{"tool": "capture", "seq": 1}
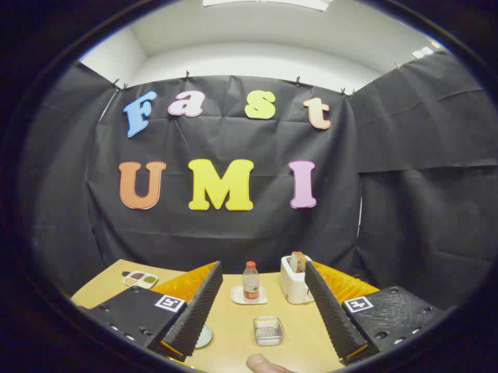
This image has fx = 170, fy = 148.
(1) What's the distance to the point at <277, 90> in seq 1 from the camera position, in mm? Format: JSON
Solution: {"answer_mm": 952}
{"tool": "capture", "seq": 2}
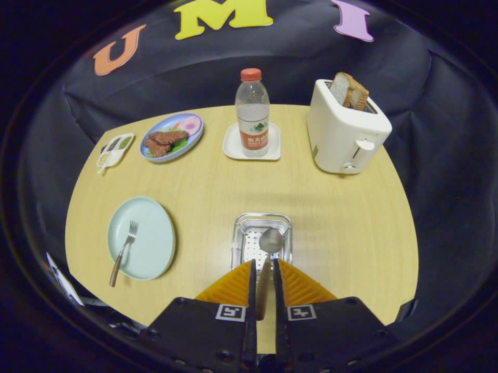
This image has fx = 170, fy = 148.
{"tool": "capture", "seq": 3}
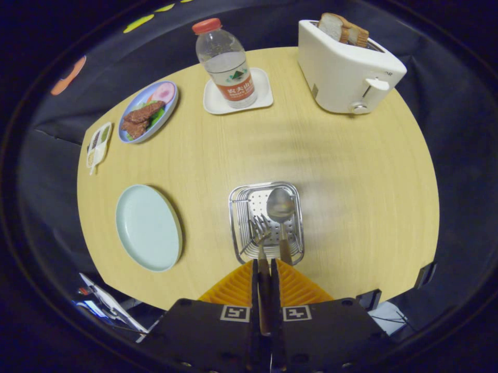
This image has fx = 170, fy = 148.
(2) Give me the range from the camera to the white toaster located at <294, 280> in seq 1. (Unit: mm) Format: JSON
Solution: {"answer_mm": 452}
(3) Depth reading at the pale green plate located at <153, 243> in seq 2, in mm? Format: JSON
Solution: {"answer_mm": 288}
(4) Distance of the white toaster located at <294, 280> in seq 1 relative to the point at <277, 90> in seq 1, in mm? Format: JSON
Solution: {"answer_mm": 1218}
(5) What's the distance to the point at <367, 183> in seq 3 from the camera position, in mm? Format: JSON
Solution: {"answer_mm": 236}
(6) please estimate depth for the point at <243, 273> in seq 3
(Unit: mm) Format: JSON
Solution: {"answer_mm": 108}
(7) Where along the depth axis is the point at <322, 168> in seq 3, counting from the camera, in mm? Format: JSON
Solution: {"answer_mm": 254}
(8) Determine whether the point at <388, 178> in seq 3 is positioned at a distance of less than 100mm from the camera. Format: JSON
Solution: {"answer": false}
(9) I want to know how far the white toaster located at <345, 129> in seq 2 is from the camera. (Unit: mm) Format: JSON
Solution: {"answer_mm": 229}
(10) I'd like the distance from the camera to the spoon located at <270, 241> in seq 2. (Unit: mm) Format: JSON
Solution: {"answer_mm": 246}
